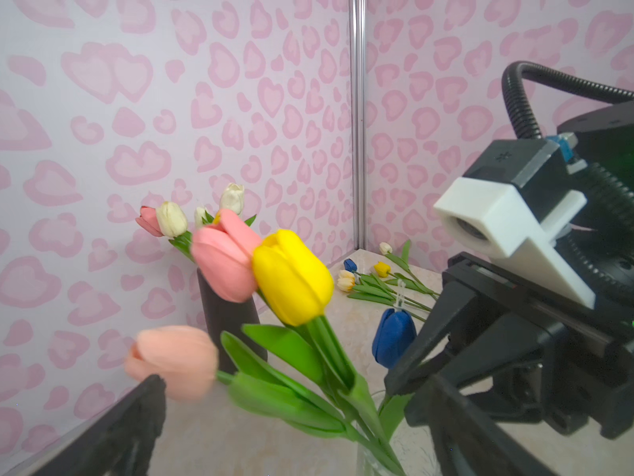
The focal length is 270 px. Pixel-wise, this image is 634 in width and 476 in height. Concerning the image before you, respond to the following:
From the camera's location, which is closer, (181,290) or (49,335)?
(49,335)

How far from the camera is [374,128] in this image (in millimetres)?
800

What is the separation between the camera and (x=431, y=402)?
9.4 cm

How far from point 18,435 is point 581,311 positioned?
68.4 cm

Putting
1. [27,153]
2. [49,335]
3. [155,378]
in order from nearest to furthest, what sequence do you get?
1. [155,378]
2. [27,153]
3. [49,335]

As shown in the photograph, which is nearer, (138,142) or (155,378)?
(155,378)

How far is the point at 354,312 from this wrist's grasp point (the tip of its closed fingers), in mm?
553

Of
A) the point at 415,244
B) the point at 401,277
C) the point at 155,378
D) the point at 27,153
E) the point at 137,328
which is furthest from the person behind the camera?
the point at 415,244

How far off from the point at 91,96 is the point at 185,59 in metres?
0.166

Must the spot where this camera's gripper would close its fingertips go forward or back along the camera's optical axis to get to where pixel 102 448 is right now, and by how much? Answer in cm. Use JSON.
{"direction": "back", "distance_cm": 3.3}

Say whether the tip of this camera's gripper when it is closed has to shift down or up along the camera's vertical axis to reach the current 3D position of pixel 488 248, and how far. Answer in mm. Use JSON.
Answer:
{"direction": "up", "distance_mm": 46}

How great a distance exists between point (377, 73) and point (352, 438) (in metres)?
0.795

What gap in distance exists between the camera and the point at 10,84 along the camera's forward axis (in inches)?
11.96

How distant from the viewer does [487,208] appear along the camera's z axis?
0.393ft

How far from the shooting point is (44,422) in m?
0.389

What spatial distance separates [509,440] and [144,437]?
0.101 metres

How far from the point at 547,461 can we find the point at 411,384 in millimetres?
338

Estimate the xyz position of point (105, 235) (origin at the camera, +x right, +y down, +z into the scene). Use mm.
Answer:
(-350, -4, 408)

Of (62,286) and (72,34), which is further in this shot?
(62,286)

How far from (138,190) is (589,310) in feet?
1.772

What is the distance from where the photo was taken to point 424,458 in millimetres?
364

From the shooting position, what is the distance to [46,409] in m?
0.387

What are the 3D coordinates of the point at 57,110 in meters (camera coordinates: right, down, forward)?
(-0.367, -0.169, 0.341)

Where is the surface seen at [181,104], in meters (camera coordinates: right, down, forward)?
(-0.247, -0.225, 0.459)

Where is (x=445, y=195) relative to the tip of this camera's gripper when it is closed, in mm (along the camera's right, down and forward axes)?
(74, -71, 47)

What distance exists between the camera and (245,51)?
1.733 ft

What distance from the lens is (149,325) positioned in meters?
0.484
